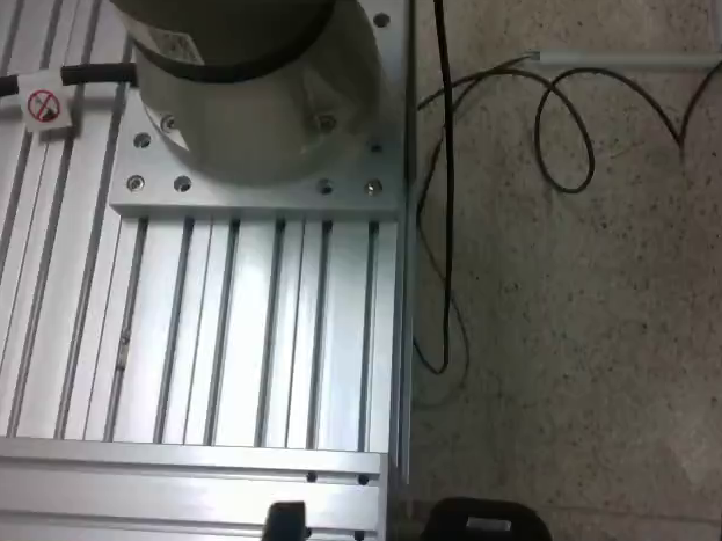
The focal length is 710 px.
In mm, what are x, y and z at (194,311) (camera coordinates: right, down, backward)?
(-104, 25, -442)

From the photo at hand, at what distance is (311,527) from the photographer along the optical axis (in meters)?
0.393

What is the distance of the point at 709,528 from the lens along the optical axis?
1080mm

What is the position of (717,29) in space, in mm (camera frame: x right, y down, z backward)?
(674, -456, -1352)

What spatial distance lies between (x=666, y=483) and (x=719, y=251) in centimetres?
40.3

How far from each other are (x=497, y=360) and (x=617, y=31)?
0.685 metres

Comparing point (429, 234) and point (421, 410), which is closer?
point (421, 410)

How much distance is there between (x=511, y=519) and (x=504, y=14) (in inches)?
40.38

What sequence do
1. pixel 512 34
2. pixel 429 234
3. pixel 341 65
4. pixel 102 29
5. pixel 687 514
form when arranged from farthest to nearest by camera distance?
pixel 512 34 > pixel 429 234 > pixel 687 514 > pixel 102 29 > pixel 341 65

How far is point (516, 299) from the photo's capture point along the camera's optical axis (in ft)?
4.006

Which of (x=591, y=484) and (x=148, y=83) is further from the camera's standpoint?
(x=591, y=484)

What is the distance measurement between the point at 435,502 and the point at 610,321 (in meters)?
0.418

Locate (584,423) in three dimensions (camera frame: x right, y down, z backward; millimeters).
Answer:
(360, 246, -1146)

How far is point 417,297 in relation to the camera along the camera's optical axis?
122.8cm

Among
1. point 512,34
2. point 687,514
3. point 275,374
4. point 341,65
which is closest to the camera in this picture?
point 341,65

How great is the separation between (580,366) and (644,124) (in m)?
0.469

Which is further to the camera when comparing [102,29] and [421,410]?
[421,410]

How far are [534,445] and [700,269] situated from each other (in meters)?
0.416

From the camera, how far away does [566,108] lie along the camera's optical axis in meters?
1.328

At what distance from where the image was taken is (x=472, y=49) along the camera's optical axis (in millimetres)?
1386

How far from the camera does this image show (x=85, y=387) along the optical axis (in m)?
0.432

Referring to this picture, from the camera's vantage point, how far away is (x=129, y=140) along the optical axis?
0.460m

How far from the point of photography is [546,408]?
115.8 centimetres
